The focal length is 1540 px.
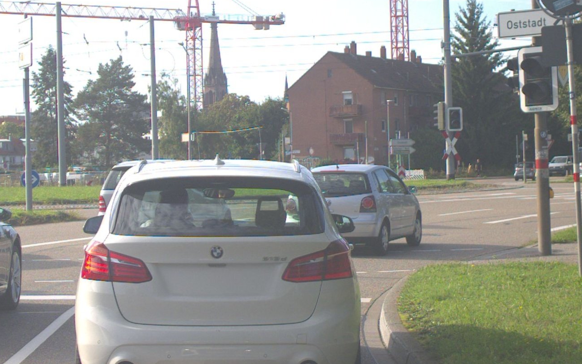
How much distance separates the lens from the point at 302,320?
8.94m

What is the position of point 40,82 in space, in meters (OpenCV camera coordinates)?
(-6.21, -2.46, 38.19)

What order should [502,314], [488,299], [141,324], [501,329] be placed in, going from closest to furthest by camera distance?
1. [141,324]
2. [501,329]
3. [502,314]
4. [488,299]

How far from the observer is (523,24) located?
77.9ft

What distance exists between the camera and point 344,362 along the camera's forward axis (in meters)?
8.92

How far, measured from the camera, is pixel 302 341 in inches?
349

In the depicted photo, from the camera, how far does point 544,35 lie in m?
23.6

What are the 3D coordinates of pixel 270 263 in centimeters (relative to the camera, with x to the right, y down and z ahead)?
(-12, 47, 891)

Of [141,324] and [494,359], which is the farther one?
[494,359]

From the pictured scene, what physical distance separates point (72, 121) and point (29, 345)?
190ft

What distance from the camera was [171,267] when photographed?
29.2ft

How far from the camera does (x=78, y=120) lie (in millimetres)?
70375

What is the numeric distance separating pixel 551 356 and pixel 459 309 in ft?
11.3

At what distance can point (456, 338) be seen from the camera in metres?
11.9

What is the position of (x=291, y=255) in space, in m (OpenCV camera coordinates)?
(0.00, 0.43, 8.94)

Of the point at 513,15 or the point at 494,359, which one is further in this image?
the point at 513,15

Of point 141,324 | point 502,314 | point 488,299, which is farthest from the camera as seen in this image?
point 488,299

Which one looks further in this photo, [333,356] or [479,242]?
[479,242]

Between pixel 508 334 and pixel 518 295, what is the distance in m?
3.20

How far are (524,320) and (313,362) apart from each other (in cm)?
451

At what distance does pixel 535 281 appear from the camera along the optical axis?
17.2 metres

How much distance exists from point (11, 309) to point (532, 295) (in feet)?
17.1

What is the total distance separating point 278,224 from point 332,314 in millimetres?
674
